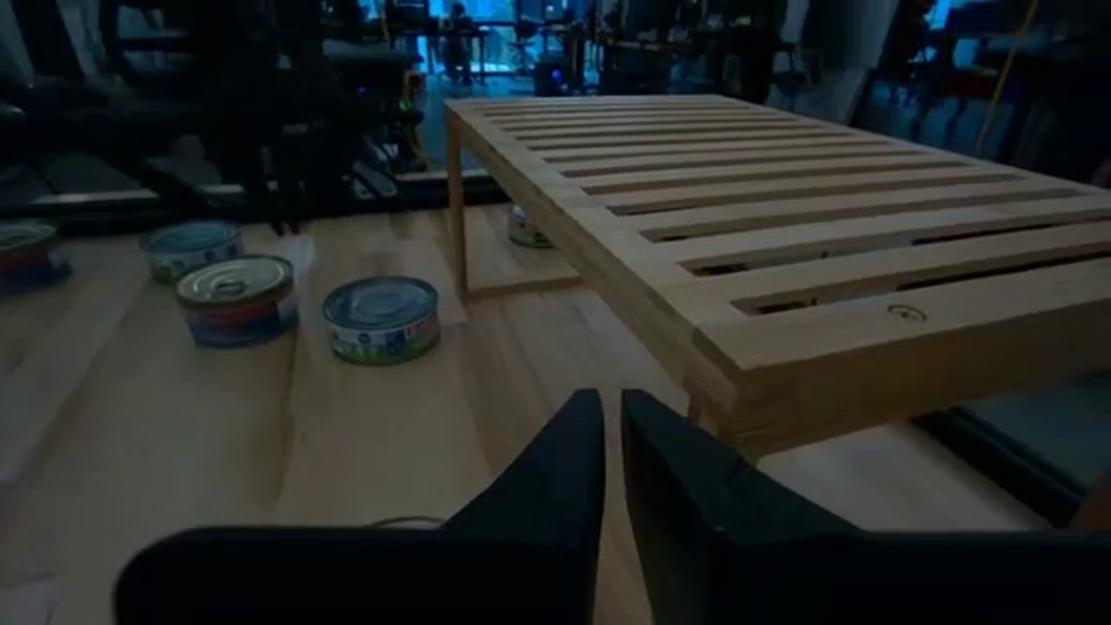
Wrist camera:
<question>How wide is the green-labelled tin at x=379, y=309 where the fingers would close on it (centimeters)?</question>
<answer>Looks like 8.0 centimeters.</answer>
